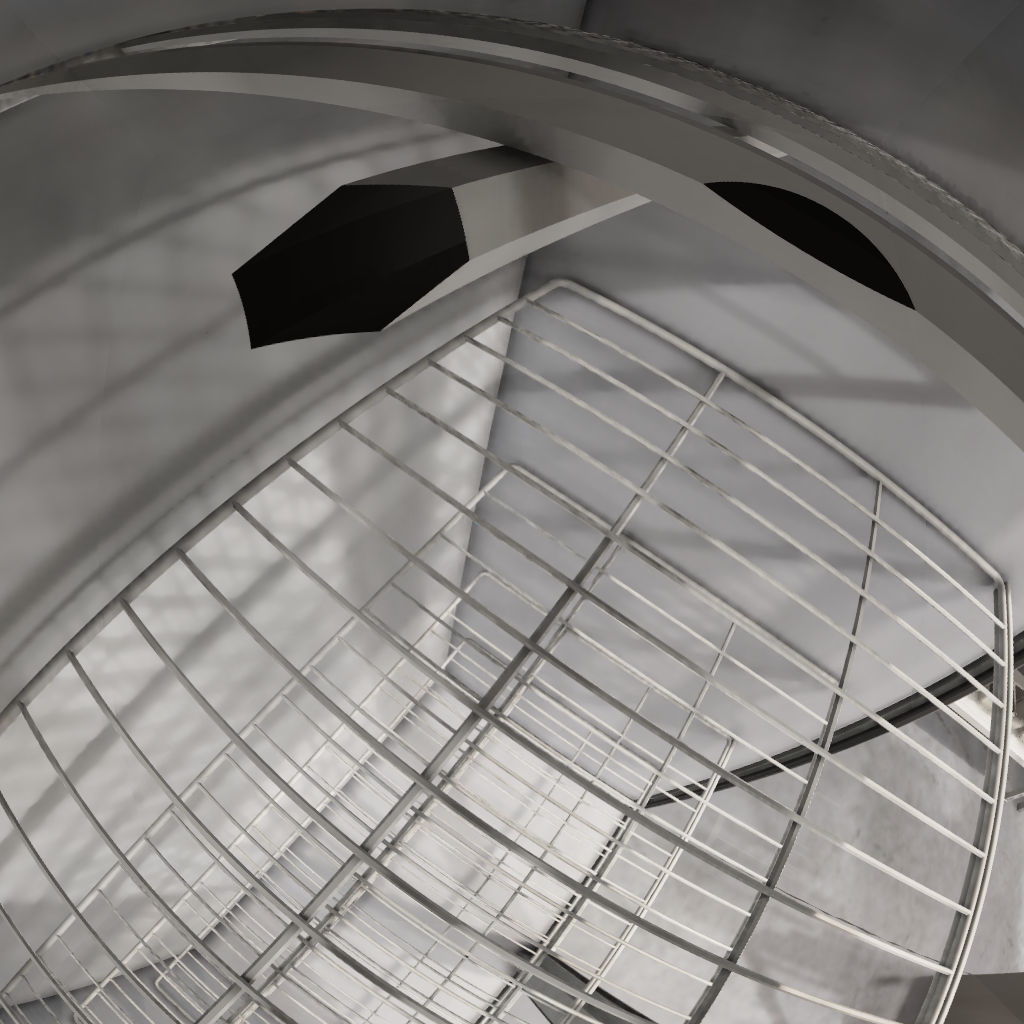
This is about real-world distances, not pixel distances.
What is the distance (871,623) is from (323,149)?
62.1cm

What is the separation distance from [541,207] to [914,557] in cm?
53.1

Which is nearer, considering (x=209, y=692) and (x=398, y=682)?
(x=209, y=692)

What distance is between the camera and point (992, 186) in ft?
0.621

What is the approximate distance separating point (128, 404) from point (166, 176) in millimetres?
107

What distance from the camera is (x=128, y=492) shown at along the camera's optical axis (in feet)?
0.746

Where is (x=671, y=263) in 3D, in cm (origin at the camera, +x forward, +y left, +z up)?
(38.0, -12.8, 20.0)

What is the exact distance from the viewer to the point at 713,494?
0.503 m

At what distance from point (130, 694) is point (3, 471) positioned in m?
0.220

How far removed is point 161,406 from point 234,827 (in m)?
0.716

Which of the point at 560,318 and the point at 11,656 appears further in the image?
the point at 560,318

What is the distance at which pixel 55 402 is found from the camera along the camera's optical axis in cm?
16.3

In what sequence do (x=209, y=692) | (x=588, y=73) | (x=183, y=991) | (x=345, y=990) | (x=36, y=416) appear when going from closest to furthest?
(x=588, y=73)
(x=36, y=416)
(x=209, y=692)
(x=183, y=991)
(x=345, y=990)

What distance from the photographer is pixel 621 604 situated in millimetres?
712

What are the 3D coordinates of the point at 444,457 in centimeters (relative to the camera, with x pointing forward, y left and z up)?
(57.0, 7.4, 5.9)

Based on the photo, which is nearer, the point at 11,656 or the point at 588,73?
the point at 588,73

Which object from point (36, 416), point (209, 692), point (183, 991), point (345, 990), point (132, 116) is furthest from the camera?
point (345, 990)

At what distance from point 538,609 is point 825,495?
1.682 feet

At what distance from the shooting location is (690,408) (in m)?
0.458

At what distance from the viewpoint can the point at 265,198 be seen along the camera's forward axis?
0.656ft

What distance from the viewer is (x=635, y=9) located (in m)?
0.248

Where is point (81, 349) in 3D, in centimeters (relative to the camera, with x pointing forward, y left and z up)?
(16.3, 18.1, 6.8)

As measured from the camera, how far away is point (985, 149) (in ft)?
0.581
